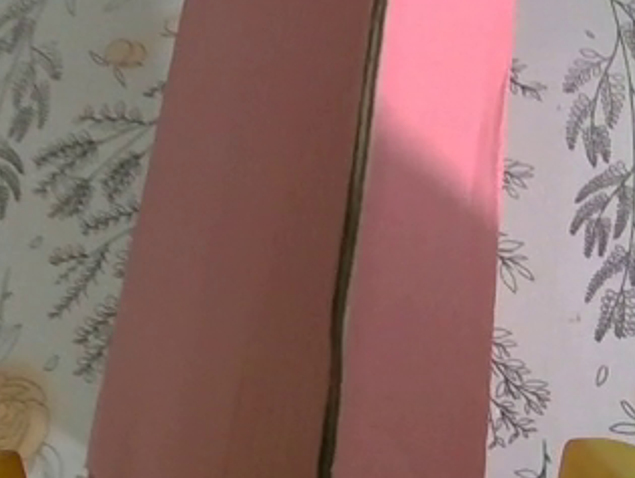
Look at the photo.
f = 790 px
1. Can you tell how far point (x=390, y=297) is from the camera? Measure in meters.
Around 0.080m.
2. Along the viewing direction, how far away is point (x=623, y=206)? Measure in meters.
Roughly 0.215m.
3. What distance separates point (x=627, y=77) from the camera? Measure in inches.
About 9.0in from the camera.
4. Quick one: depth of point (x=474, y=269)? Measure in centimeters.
Depth: 8.7cm.
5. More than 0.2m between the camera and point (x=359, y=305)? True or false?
False.
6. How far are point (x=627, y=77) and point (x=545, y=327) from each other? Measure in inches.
3.1in or so.
